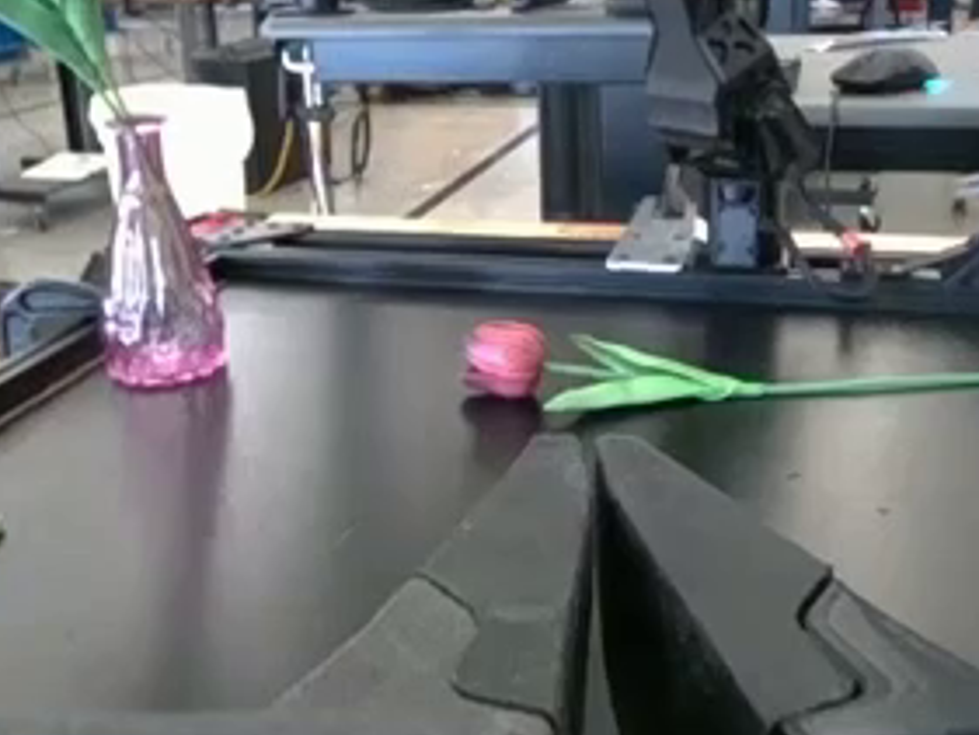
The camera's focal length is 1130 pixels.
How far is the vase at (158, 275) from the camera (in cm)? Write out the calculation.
Real size ~ 14.4 cm
Edge pixels: (144, 121), (168, 385)
Size in pixels = sqrt((168 - 144)**2 + (385 - 121)**2) = 265 px
Depth = focal length * real size / size in pixels = 1130 * 14.4 / 265 = 61.4 cm
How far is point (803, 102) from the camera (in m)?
1.062
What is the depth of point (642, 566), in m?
0.080
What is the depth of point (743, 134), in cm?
69.0
